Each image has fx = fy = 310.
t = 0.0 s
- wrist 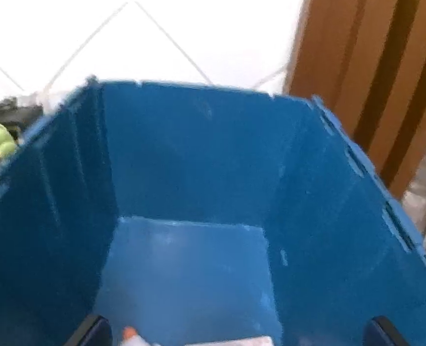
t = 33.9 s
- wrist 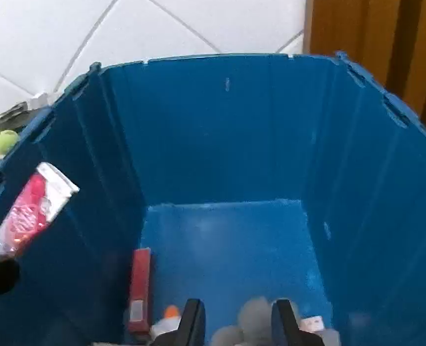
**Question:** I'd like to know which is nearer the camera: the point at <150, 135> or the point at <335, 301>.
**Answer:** the point at <335, 301>

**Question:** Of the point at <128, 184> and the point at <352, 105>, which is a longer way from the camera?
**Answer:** the point at <128, 184>

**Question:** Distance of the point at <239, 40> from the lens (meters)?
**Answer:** 0.763 m

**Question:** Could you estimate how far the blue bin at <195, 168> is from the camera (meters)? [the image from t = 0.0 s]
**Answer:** 0.591 m

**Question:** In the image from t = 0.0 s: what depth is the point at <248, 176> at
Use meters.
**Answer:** 0.600 m

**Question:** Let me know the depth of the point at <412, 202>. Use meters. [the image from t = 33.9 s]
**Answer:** 0.239 m

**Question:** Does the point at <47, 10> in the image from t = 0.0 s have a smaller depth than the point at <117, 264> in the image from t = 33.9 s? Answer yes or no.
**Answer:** no

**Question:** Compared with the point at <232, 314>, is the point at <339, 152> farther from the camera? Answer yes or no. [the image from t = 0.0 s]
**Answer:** no

